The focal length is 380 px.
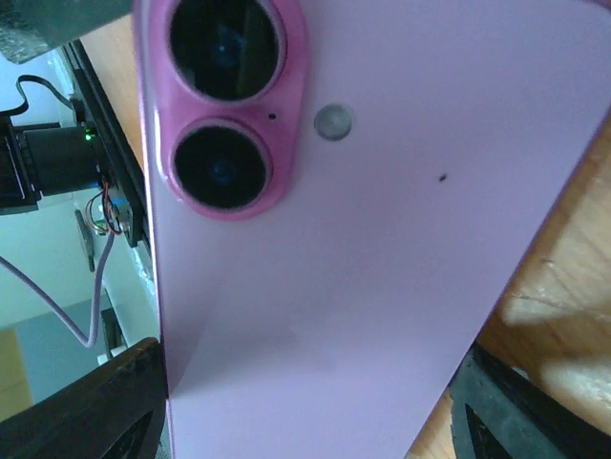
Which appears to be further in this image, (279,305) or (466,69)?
(279,305)

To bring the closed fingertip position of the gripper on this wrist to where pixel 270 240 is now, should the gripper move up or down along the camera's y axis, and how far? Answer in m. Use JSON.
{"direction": "up", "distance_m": 0.030}

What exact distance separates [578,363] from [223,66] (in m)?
0.086

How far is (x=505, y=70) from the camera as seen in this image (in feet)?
0.175

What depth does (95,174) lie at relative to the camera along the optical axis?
0.368 meters

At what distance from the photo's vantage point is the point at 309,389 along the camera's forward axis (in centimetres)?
9.0

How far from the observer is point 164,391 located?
0.253ft

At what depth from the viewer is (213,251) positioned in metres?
0.068

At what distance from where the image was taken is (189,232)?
0.066 meters

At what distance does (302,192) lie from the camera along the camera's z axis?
0.063 metres

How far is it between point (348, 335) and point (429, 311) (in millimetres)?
18

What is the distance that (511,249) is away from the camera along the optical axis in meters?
0.070

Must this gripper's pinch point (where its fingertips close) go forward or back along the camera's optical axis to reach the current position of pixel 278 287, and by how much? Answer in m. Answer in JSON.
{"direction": "back", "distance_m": 0.022}

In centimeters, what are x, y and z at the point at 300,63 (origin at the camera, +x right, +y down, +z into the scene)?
(-0.1, -2.3, 5.2)

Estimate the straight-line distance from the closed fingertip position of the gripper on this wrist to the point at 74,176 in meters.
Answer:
0.351

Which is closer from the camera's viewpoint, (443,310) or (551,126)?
(551,126)

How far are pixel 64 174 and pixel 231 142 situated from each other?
1.194 feet

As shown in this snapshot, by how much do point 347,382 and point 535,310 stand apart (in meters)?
0.045

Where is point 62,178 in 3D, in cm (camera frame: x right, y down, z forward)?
(-22.8, -4.6, 34.7)

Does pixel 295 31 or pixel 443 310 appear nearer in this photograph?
pixel 295 31

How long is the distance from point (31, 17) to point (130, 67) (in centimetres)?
21.6

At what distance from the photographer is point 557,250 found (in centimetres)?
7.3

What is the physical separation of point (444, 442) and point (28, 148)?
15.43 inches

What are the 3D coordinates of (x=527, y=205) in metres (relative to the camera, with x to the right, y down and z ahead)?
(0.039, -0.004, 0.065)

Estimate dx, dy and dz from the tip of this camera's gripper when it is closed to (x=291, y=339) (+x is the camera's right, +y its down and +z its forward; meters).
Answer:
(-0.004, -0.008, -0.014)
